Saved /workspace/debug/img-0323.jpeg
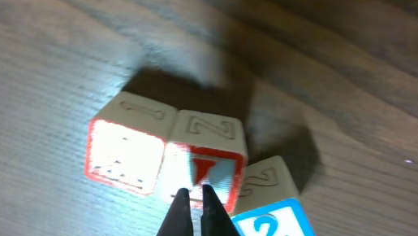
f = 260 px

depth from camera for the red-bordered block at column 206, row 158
3.9 inches
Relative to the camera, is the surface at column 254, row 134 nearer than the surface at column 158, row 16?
nope
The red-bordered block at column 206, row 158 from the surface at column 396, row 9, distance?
3.6 inches
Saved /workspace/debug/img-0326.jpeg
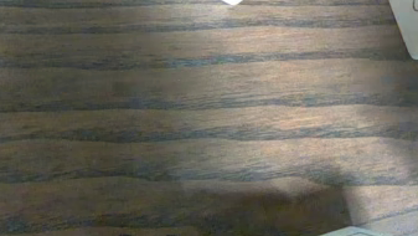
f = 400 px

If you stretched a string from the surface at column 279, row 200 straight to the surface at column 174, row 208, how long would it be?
1.5 inches
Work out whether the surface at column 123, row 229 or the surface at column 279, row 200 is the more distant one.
the surface at column 279, row 200
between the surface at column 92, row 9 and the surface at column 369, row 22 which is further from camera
the surface at column 369, row 22
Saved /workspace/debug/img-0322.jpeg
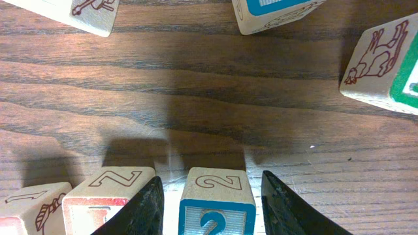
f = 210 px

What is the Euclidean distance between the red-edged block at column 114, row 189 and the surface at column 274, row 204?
2.5 inches
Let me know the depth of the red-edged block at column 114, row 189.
3.4 inches
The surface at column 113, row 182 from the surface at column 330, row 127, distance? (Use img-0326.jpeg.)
3.2 inches
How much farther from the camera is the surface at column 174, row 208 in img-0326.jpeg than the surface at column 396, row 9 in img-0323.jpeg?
1.0 inches
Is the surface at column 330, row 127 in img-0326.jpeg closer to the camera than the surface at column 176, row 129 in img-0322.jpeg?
nope
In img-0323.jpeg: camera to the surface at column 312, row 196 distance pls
5.6 inches
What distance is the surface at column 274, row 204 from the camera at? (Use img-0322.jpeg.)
3.1 inches
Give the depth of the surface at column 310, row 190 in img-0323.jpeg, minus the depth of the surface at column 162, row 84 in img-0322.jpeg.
1.4 inches
